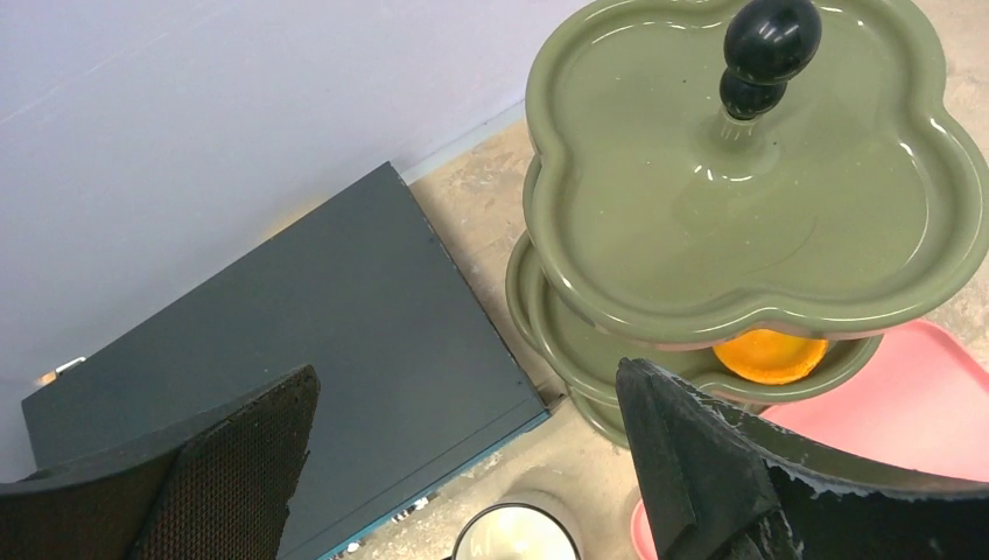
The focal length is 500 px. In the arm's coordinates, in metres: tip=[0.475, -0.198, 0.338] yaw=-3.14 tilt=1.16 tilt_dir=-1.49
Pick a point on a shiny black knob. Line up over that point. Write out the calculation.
Shiny black knob: pixel (773, 29)
Spot straight below the gripper: (557, 426)
Offset right in the image ~ 0.097 m
Offset up in the image ~ 0.106 m
Image right, in the arm's axes = (cos(yaw), sin(yaw)) = (cos(-3.14), sin(-3.14)) = (-1.000, -0.002)
Image up, in the arm's axes = (-sin(yaw), cos(yaw)) = (0.002, -1.000)
Move = offset right * image right + offset up * image up = 0.097 * (-1.000, -0.002) + 0.106 * (0.002, -1.000) = (-0.097, -0.106) m
New position = tip + move = (0.475, -0.198) + (-0.097, -0.106) = (0.378, -0.304) m
Length of the move = sqrt((-0.097)**2 + (-0.106)**2) = 0.144 m
Already lined up (within 0.02 m)? 0.144 >= 0.02, so no
